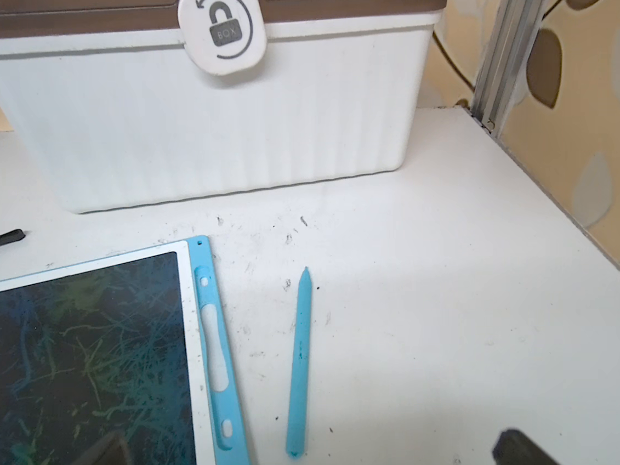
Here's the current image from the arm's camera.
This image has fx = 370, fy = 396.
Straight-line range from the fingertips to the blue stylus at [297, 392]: 10.5 cm.
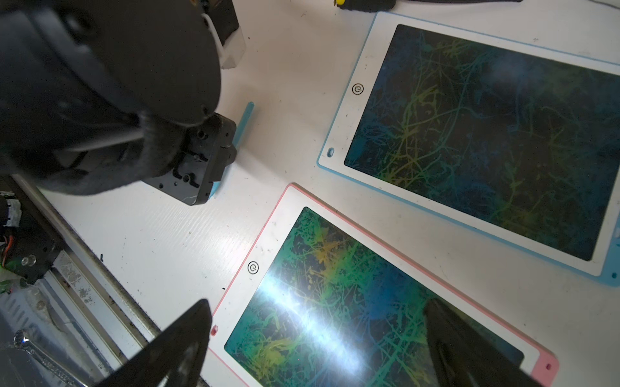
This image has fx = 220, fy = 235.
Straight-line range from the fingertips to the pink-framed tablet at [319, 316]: 13.9 cm.
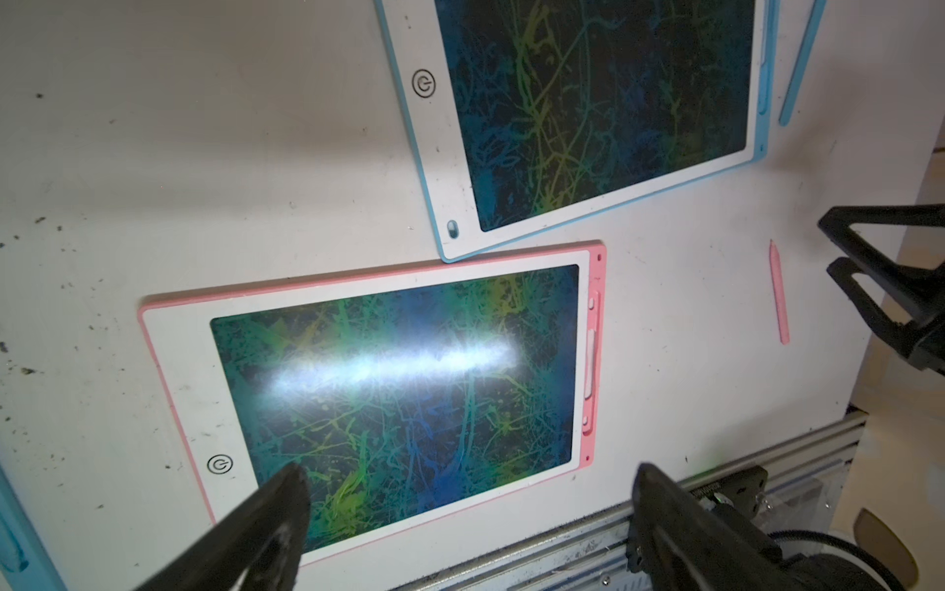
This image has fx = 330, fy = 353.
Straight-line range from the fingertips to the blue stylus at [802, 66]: 39.7 cm.
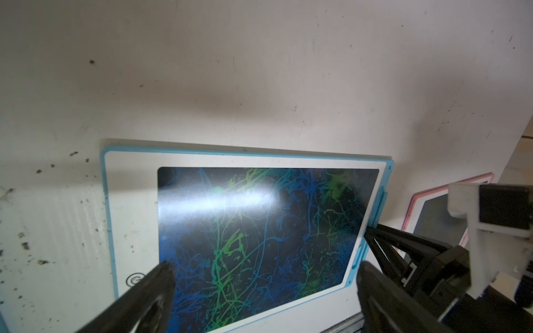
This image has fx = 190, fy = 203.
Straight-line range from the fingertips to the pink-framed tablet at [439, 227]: 44.6 cm.
